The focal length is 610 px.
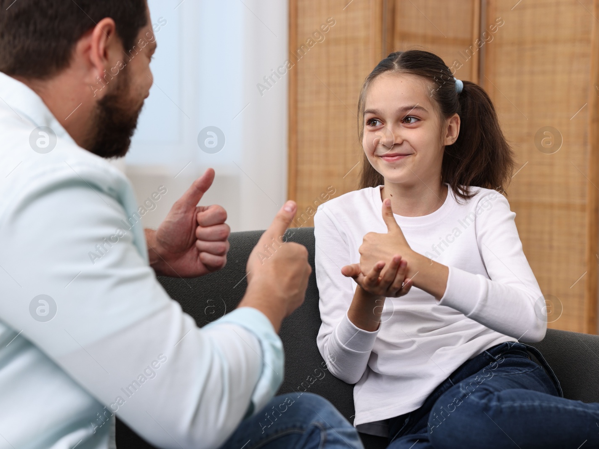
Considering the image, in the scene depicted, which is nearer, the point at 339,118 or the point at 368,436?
the point at 368,436

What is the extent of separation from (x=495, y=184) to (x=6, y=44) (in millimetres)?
1173

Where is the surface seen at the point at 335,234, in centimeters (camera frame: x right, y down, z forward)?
(8, 2, 134)

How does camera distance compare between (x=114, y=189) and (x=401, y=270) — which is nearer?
(x=114, y=189)

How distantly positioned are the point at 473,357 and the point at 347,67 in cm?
168

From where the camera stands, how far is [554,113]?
258 cm

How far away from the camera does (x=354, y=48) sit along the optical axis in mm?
2568

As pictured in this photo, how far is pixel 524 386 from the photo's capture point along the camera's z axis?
1.12 meters

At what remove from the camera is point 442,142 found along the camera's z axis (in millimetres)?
1416

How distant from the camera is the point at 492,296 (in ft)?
3.61

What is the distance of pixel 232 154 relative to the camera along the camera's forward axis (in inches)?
105

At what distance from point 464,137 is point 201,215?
0.79 metres

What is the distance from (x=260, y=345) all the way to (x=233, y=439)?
0.71 feet

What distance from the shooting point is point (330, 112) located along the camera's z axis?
8.73 feet

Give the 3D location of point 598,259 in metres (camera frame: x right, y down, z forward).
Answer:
(1.26, 0.15, 2.59)

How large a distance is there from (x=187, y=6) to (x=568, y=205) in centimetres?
177

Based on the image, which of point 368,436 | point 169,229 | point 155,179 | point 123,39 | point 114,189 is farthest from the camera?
point 155,179

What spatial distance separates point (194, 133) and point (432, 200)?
4.51ft

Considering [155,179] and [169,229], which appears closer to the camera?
[169,229]

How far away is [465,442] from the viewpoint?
40.6 inches

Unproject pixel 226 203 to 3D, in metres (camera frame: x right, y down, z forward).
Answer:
(-0.32, -0.09, 2.67)

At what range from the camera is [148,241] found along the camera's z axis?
3.43ft

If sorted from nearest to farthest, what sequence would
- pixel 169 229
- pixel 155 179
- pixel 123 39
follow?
pixel 123 39 → pixel 169 229 → pixel 155 179
